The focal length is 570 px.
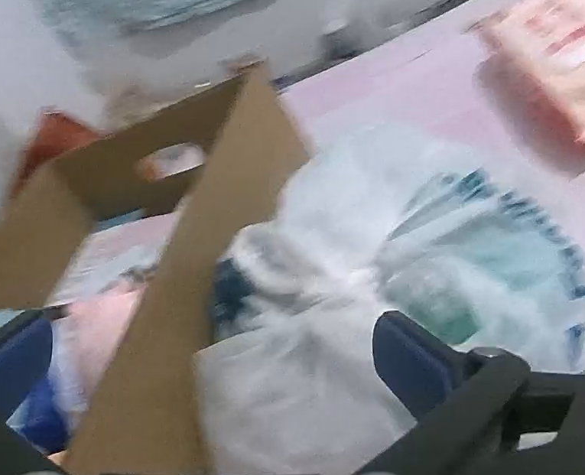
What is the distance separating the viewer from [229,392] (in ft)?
0.906

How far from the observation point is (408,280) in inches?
9.97

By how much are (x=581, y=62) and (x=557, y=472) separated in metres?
0.400

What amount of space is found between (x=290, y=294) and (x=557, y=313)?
0.420ft

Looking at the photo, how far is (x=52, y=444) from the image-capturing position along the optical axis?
0.376 m

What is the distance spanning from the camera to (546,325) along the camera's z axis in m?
0.219

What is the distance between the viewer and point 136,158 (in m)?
0.592

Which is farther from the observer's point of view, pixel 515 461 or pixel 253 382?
pixel 253 382

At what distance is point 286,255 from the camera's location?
0.953 ft

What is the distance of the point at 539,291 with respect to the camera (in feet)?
0.751

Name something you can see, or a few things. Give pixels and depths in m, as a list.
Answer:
- crinkled plastic bags (364, 270): 0.261 m

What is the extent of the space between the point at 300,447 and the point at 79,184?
0.486 m

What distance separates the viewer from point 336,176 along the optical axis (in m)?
0.312

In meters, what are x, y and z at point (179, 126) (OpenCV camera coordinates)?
(-0.112, -0.111, 0.554)

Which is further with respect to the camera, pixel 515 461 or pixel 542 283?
pixel 542 283

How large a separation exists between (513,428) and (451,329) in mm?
151

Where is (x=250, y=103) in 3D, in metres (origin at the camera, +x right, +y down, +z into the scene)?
(-0.033, -0.109, 0.455)
